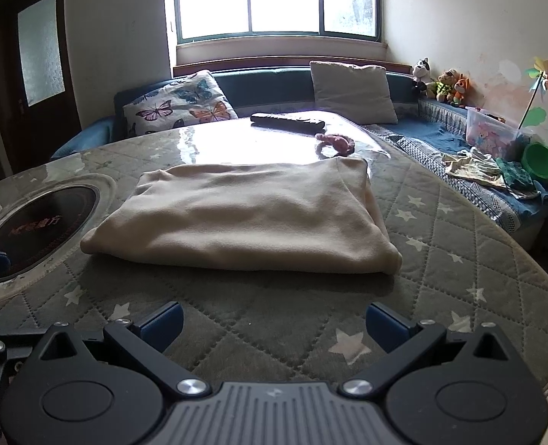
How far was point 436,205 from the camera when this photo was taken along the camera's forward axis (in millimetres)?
295

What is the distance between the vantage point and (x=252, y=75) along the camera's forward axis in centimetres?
172.1

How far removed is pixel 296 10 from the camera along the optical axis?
86.17 inches

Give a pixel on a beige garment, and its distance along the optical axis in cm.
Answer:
(244, 216), 24.7 cm

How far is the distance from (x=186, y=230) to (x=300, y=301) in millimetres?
115

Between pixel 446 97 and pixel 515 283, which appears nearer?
pixel 515 283

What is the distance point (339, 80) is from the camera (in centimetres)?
174.6

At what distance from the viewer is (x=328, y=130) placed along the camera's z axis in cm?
53.4

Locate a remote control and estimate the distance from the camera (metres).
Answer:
(288, 122), 0.554 metres

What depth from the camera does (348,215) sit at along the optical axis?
234 mm

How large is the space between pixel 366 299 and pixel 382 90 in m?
2.005

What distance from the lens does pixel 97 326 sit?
0.567 ft

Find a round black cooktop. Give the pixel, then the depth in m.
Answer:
[35, 228], 0.298 m

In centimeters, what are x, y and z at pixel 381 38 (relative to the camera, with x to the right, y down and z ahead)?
(114.2, -199.3, 240.5)

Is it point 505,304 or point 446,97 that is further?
point 446,97

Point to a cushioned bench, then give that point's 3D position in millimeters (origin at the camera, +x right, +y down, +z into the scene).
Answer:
(274, 83), at (6, -953, 1774)

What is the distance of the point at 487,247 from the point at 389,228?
11.2cm

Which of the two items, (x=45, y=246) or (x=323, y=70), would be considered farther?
(x=323, y=70)

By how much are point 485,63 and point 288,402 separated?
2240 mm

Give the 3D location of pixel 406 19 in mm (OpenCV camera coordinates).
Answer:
(1239, -1943, 1945)

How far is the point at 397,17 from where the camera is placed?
2041mm
